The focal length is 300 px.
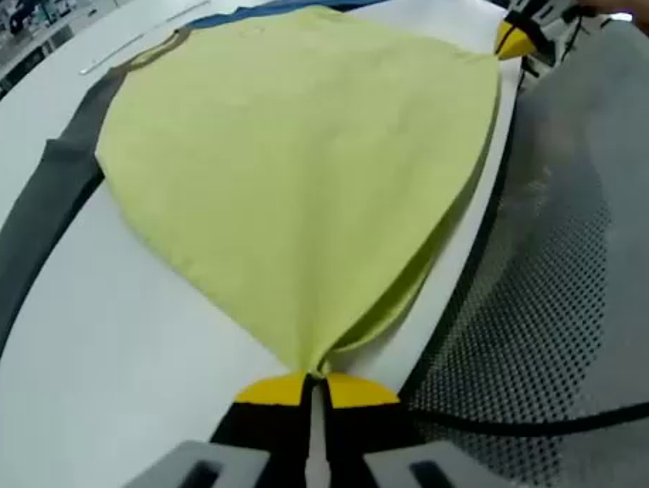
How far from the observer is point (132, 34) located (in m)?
0.38

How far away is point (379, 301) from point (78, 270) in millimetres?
199

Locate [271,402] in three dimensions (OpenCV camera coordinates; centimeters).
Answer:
(-1.7, 5.2, 8.7)

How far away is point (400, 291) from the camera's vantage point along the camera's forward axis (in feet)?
0.49

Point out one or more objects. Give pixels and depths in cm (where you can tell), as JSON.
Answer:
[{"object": "dark grey sleeve", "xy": [23, 248]}, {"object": "white table", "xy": [115, 383], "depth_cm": 12.5}, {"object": "yellow garment", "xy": [299, 156], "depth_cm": 19.0}, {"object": "black cable", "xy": [583, 423]}, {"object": "grey mesh fabric", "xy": [597, 241]}]

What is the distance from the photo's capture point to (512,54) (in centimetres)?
24.1

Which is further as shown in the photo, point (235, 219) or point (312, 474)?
point (235, 219)

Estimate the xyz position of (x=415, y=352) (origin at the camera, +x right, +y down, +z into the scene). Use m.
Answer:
(0.046, 0.054, 0.139)

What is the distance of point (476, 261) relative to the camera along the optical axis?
0.16 m

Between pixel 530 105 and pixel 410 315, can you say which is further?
pixel 530 105

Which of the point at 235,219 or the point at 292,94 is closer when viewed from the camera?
the point at 235,219

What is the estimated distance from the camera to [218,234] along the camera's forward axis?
0.17 meters

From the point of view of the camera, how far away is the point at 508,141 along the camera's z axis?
0.21 metres

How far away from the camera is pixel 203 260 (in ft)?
0.52

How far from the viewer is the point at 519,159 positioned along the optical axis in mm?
200

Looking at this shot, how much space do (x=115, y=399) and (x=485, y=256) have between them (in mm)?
233

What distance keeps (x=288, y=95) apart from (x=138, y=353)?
0.716 ft

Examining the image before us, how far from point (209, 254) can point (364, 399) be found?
0.12 m
